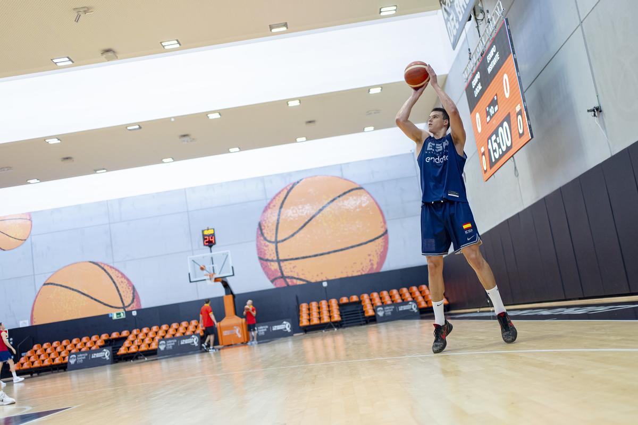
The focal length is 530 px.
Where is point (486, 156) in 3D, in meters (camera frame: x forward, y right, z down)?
(7.56, 2.39, -0.80)

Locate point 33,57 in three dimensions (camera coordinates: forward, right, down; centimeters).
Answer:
(816, -441, -240)

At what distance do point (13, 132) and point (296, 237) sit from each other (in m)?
8.30

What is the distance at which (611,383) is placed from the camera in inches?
60.1

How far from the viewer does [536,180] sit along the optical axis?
686cm

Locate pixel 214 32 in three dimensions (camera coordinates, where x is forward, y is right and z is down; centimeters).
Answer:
(843, -167, -287)

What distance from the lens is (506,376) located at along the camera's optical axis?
1.96 m

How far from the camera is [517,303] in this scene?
25.2 feet

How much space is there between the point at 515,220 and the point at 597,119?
2763 millimetres

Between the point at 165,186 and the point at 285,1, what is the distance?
34.6 feet

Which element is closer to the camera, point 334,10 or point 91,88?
point 334,10

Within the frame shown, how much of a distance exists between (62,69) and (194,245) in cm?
796

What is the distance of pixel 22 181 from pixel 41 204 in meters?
4.22

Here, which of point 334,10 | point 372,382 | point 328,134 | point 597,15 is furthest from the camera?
point 328,134

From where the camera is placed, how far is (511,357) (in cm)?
244

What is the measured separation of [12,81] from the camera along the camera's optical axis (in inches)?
400

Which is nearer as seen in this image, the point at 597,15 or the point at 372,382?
the point at 372,382

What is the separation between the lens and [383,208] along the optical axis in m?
16.6

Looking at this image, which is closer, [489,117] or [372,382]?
[372,382]

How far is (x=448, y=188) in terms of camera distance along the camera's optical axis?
3.41 metres

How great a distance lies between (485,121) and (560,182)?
61.3 inches

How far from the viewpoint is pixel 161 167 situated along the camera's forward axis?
1695 centimetres

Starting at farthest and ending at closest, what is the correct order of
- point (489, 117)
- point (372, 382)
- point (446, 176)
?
point (489, 117), point (446, 176), point (372, 382)
